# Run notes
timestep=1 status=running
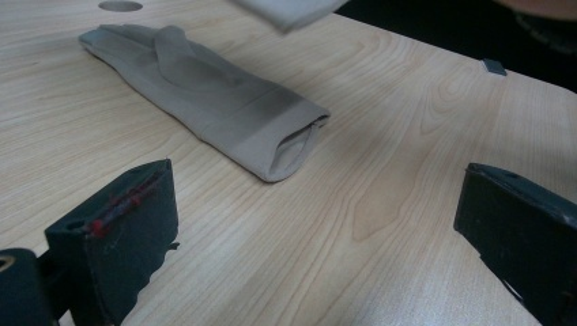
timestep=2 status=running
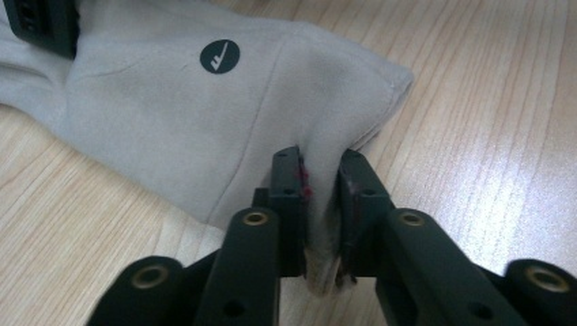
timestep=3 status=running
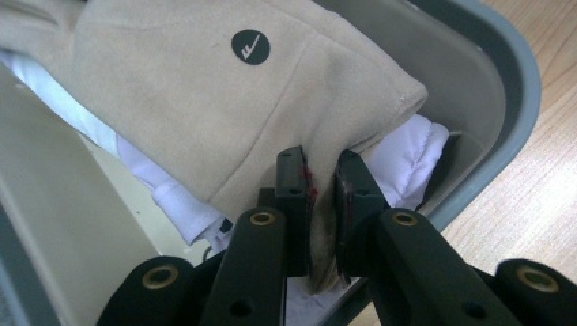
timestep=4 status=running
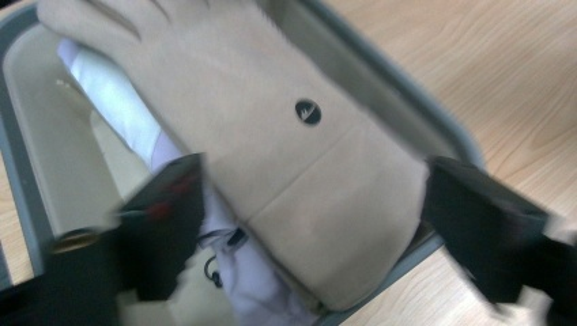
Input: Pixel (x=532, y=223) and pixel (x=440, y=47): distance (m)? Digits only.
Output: 0.258
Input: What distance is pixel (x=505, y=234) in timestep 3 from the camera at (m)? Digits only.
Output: 0.152
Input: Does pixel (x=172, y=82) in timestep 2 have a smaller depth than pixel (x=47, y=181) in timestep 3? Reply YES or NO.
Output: YES
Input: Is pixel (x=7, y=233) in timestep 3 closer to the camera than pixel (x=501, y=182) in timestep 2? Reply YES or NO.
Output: NO
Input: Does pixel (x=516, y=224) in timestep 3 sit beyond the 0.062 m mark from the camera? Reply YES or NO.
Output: YES
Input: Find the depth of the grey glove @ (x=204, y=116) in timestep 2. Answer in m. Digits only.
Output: 0.131
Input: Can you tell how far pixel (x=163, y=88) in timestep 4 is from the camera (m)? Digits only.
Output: 0.141
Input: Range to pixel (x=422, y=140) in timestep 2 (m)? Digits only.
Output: 0.116
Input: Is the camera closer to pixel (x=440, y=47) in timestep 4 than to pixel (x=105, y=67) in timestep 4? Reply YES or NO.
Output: NO
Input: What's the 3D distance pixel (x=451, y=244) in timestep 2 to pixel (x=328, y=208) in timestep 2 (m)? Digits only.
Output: 0.040
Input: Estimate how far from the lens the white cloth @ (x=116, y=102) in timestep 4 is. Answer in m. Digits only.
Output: 0.169
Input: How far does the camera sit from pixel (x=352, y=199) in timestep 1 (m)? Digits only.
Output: 0.171
